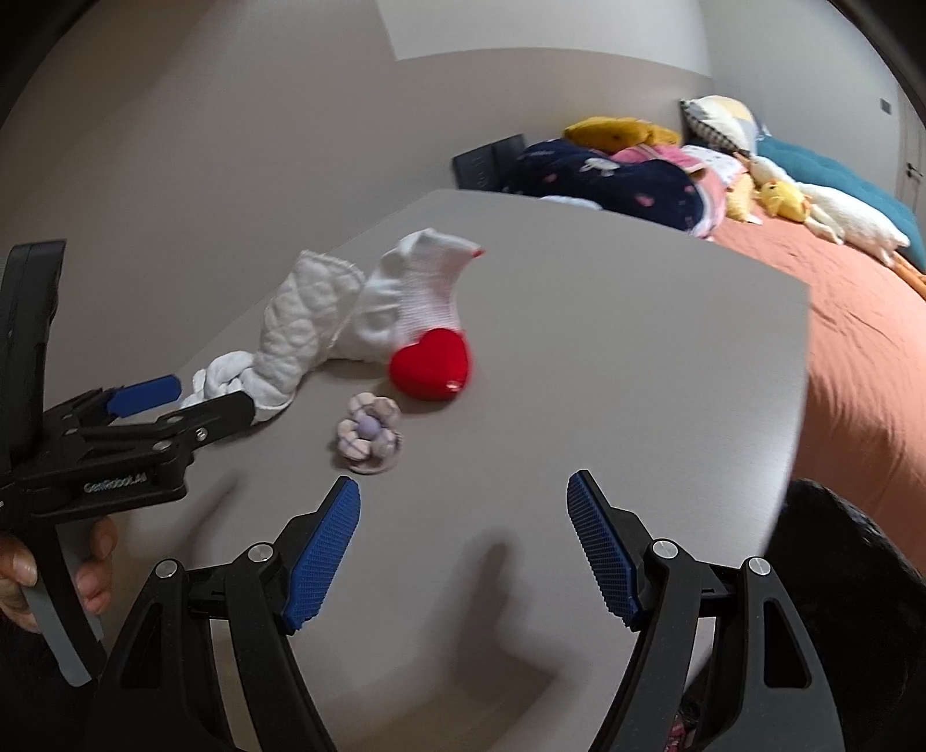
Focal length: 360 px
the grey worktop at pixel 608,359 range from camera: 19.1 cm
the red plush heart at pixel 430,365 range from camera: 19.2 cm
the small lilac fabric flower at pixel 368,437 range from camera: 18.2 cm
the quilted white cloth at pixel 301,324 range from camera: 20.0 cm
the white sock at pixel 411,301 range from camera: 20.2 cm
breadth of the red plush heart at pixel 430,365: 4.7 cm
